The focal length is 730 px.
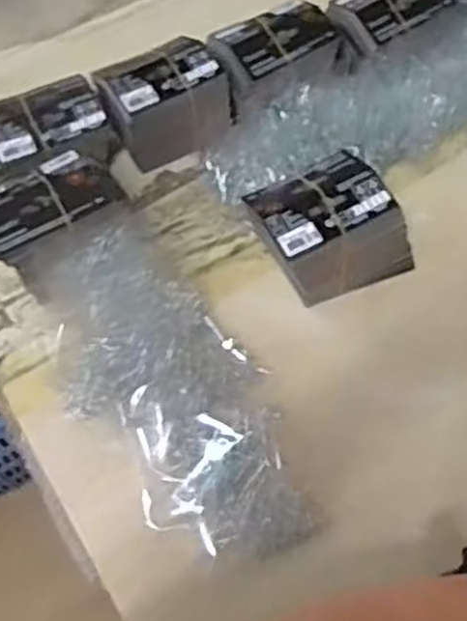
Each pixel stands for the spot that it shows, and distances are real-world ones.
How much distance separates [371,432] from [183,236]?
232 mm

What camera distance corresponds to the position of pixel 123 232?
570 millimetres

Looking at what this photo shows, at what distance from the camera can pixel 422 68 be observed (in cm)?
64.4

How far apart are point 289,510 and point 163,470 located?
9.0cm

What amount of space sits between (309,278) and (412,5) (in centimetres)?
30.7

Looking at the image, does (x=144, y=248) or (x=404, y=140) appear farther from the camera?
(x=404, y=140)

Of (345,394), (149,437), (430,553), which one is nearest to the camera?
(430,553)

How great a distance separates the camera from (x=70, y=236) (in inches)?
22.32

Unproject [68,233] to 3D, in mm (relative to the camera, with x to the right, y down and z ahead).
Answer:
(-126, -59, 567)

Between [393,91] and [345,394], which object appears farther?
[393,91]

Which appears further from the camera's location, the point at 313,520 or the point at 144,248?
the point at 144,248

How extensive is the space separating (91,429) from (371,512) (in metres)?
0.204

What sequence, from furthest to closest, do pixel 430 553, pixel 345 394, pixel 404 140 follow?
1. pixel 404 140
2. pixel 345 394
3. pixel 430 553

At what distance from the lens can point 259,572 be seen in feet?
1.551

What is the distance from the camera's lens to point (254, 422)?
51.6 centimetres

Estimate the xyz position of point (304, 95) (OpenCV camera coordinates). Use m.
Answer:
(0.062, -0.187, 0.633)

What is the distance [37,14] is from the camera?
84.0 cm

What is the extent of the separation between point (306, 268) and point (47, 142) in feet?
0.806

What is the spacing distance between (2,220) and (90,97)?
0.478ft

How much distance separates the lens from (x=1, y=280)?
2.061ft

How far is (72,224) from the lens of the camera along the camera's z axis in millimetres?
567

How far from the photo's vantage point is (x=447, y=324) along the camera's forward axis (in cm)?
59.7

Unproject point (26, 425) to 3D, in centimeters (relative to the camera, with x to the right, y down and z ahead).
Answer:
(-15.2, 8.5, 55.1)
